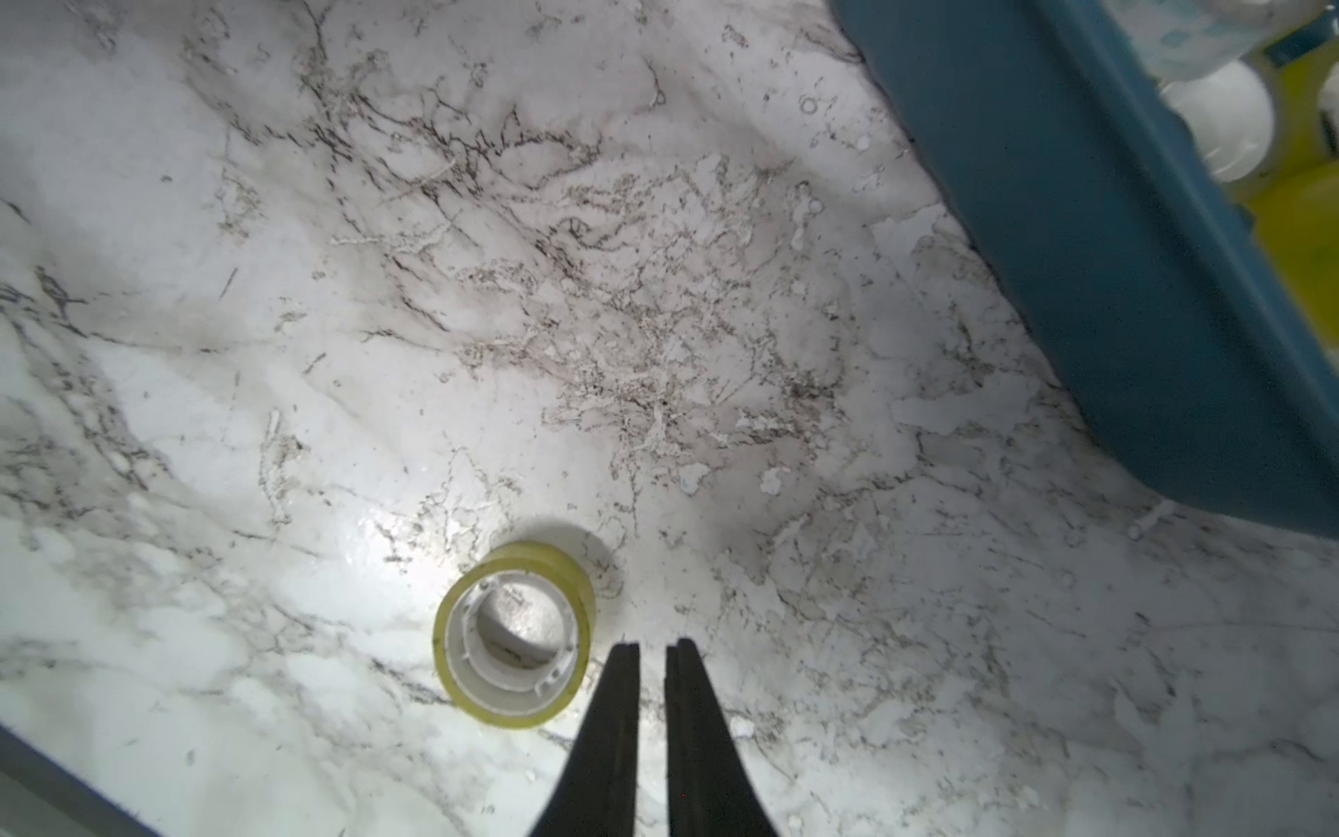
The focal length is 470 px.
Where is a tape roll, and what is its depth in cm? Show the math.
Position in the image: (509, 672)
Endpoints: (434, 624), (589, 643)
Size in pixels = sqrt((589 - 434)**2 + (643 - 624)**2) = 156 px
Actual size ~ 4.3 cm
Distance = focal length * actual size / size in pixels = 470 * 4.3 / 156 = 13.0 cm
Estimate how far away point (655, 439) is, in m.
0.15
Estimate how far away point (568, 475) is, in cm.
14.6
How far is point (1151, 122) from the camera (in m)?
0.09
